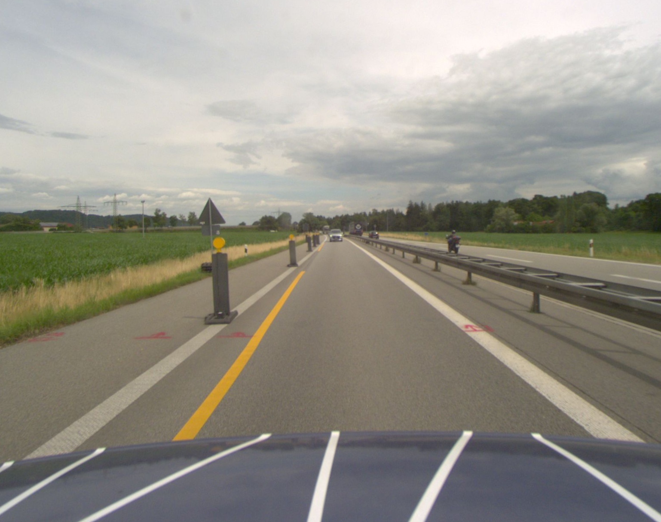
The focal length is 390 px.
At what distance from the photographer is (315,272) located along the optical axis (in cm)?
1610

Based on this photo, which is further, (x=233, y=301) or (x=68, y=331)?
(x=233, y=301)

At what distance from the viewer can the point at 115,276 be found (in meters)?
25.9

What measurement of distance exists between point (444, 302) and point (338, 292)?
2.90 m

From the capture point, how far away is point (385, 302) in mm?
8990

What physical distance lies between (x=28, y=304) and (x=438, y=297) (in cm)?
1695

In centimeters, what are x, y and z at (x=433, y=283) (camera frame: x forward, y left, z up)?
(1239, -327, -68)

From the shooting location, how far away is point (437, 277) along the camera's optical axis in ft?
46.6

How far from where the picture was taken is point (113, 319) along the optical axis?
318 inches

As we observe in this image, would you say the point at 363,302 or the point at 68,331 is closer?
the point at 68,331

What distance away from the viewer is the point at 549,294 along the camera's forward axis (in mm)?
6337

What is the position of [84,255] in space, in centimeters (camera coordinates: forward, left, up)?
(4290, 2675, 64)

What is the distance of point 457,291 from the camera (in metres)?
10.9

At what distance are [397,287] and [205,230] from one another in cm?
836

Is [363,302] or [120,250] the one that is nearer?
[363,302]

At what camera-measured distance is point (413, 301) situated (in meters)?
9.09

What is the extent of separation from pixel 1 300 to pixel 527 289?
2044 centimetres

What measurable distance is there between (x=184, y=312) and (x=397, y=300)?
4774 mm

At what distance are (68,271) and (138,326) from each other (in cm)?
2441

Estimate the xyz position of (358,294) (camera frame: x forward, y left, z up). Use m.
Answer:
(10.21, -0.73, -0.85)

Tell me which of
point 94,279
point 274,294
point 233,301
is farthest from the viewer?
point 94,279

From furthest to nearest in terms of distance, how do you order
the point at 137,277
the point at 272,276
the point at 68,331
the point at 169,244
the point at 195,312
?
the point at 169,244, the point at 137,277, the point at 272,276, the point at 195,312, the point at 68,331

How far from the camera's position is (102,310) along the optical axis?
337 inches
